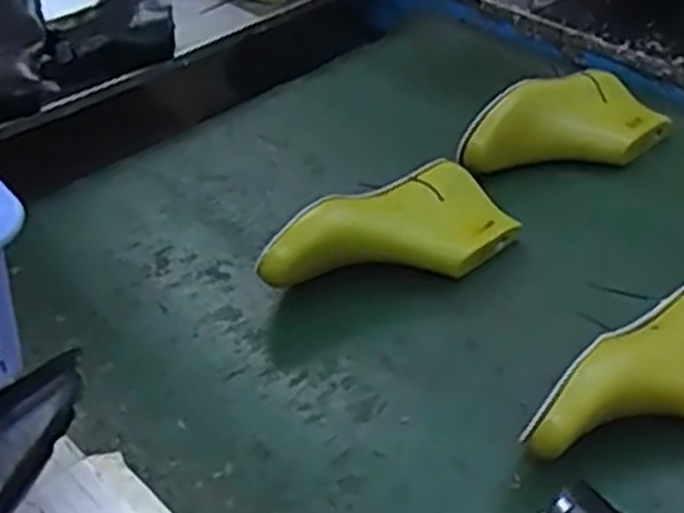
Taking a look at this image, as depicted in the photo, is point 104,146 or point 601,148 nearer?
point 601,148

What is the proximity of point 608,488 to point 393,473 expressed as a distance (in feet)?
0.486

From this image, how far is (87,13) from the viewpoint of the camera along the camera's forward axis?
107.7 cm

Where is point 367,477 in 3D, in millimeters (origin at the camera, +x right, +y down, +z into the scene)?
(18, 155, 620)

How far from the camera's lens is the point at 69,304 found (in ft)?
2.540

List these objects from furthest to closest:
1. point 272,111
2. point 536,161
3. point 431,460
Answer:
point 272,111
point 536,161
point 431,460

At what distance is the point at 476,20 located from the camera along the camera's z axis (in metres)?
1.183

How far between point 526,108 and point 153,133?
46.9 centimetres

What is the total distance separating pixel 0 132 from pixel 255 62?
1.087 ft

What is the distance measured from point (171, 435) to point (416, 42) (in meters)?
0.674

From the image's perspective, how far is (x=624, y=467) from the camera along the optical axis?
601 millimetres

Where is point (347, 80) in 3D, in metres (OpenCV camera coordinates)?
(0.007, -0.218, 1.079)

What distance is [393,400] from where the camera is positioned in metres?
0.672

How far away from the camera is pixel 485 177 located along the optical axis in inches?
34.54

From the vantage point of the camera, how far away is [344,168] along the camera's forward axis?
0.937 meters

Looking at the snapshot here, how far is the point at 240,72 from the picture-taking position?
3.680 ft

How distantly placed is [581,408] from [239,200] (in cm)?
43.9

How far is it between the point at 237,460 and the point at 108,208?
0.357 m

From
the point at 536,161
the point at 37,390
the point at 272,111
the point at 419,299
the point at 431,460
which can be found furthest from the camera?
the point at 272,111

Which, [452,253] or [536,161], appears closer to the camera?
[452,253]

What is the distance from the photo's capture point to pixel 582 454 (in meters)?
0.607

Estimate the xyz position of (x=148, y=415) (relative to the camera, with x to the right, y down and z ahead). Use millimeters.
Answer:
(-146, 121, 677)

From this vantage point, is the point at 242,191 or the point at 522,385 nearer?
the point at 522,385
